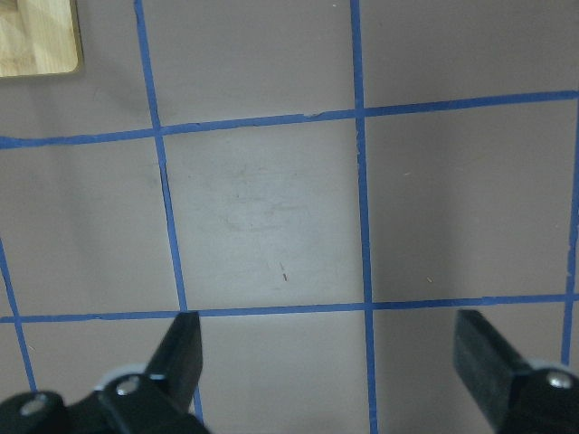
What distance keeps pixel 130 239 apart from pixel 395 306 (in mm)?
344

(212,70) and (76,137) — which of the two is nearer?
(212,70)

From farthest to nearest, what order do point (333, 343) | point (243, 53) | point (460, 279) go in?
point (333, 343)
point (460, 279)
point (243, 53)

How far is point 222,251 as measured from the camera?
0.530m

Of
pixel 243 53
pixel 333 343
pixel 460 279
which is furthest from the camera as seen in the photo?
pixel 333 343

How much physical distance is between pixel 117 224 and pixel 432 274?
15.63 inches

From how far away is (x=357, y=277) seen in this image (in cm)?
52.2

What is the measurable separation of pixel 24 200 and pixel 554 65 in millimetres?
642

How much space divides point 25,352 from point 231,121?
1.437ft

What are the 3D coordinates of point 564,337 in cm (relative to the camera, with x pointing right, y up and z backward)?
(32.8, -15.0, -51.7)

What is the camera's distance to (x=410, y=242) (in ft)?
1.663

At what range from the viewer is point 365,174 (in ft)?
1.617

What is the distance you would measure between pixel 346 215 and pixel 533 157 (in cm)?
21.8

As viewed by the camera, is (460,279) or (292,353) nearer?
(460,279)

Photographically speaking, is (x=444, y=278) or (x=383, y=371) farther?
(x=383, y=371)

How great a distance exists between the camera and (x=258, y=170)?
503 millimetres

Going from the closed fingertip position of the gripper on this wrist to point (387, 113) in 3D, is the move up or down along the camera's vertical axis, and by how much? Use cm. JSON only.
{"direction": "up", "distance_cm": 15.4}

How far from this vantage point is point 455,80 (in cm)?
46.1

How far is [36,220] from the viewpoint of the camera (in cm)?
54.3

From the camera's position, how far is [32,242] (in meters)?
0.550

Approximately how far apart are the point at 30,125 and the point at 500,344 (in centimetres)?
57.0

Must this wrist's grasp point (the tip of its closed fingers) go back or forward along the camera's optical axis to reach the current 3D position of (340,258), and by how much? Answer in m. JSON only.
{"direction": "forward", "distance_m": 0.360}

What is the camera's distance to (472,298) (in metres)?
0.516

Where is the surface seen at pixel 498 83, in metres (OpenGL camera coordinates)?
(0.219, 0.144, -0.458)

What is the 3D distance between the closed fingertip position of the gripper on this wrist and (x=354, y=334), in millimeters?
402

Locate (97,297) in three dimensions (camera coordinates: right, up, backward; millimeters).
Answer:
(-264, -108, -560)

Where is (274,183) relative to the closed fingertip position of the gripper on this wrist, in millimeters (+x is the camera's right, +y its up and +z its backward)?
(-38, 78, -346)
